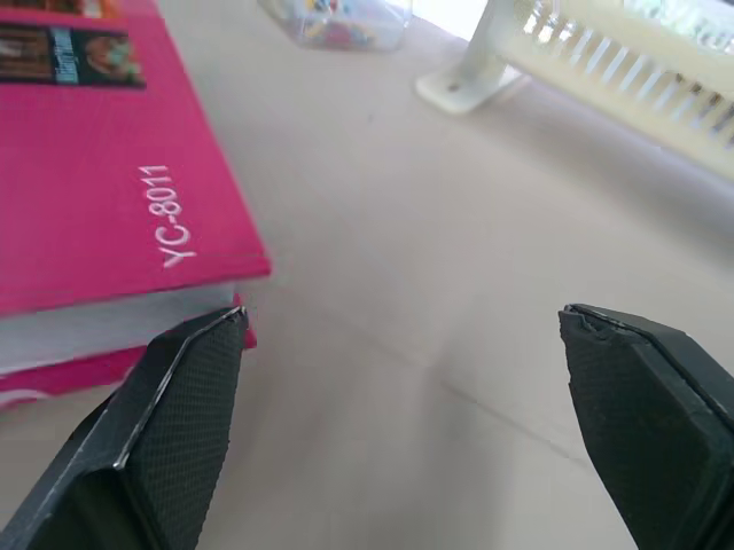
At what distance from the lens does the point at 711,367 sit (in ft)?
0.22

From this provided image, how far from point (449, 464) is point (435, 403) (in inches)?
0.76

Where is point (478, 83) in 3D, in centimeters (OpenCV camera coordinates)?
(8.3, -13.6, 31.6)

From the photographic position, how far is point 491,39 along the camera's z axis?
0.959 ft

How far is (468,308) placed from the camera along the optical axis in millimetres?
175

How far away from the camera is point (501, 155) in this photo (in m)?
0.28

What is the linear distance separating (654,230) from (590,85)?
10.0cm

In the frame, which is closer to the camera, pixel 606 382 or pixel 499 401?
pixel 606 382

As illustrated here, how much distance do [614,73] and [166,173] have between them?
27.6cm

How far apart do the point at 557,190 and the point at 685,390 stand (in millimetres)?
228

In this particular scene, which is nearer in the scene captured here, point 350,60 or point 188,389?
point 188,389

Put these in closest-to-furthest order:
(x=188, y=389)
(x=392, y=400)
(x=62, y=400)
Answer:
(x=188, y=389) → (x=62, y=400) → (x=392, y=400)

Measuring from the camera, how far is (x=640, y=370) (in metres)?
0.07

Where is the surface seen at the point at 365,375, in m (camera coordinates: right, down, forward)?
(0.001, 0.032, 0.142)

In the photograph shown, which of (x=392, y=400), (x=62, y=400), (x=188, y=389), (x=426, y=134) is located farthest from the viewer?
(x=426, y=134)

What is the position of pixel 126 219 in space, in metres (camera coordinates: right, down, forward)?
(-0.052, -0.012, 0.099)

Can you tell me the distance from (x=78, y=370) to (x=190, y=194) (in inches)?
1.98

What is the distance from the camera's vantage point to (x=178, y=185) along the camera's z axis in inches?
4.37

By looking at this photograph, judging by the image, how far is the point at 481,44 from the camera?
11.78 inches

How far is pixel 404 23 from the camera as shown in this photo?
0.36m

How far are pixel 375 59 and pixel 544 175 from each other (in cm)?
14.6

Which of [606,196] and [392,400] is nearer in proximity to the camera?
[392,400]

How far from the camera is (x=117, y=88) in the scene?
132 mm
